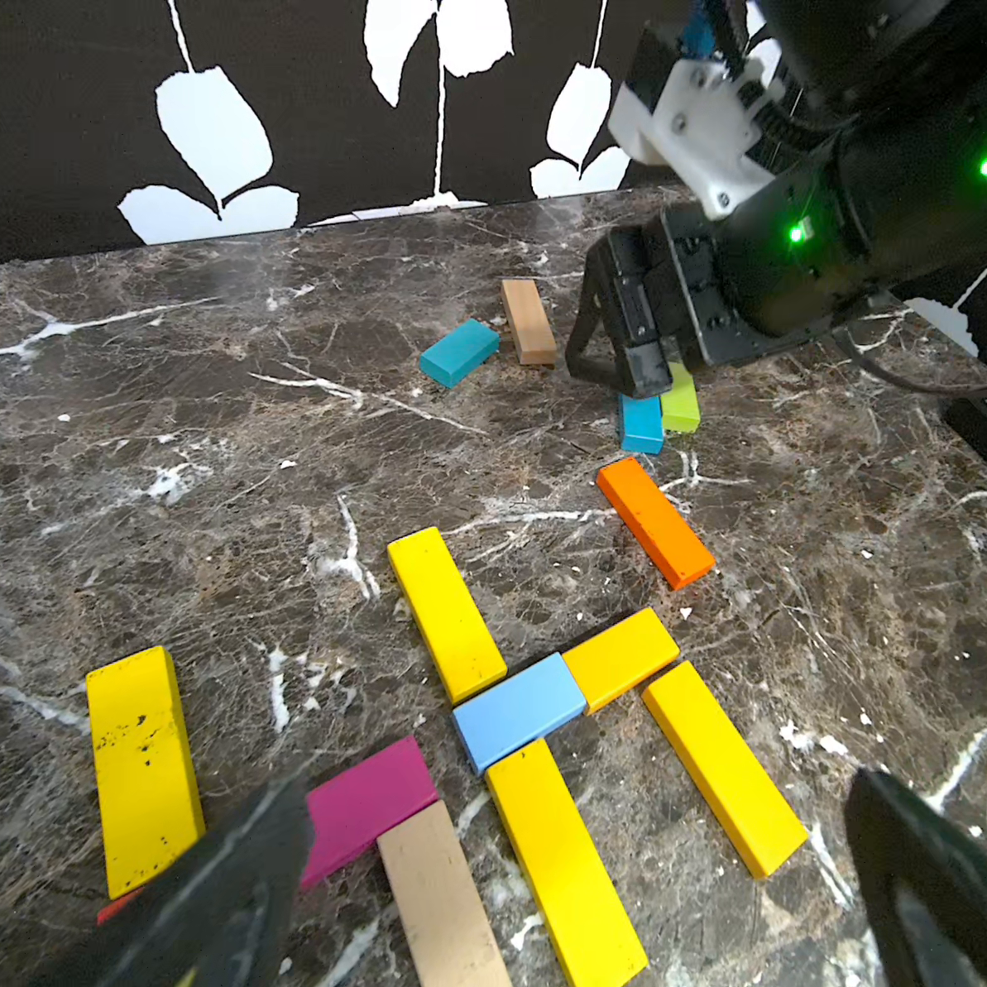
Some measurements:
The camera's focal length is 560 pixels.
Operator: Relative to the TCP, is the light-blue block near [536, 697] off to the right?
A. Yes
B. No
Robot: B.
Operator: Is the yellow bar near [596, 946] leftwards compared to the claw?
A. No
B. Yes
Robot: A.
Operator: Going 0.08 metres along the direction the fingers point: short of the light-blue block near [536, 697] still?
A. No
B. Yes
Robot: B.
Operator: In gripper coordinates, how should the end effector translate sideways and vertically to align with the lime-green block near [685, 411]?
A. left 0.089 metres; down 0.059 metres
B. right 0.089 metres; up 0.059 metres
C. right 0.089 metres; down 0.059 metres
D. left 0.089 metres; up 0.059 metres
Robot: C.
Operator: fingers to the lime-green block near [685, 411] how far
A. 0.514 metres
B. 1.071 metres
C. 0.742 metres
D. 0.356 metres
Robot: D.
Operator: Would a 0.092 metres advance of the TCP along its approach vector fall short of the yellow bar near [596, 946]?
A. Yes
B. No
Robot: B.
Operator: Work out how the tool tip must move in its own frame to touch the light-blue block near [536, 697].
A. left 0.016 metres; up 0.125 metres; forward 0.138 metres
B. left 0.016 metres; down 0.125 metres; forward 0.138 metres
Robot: B.
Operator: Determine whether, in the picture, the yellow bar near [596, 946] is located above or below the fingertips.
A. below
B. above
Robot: A.
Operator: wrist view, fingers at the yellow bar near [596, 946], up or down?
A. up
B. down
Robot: B.
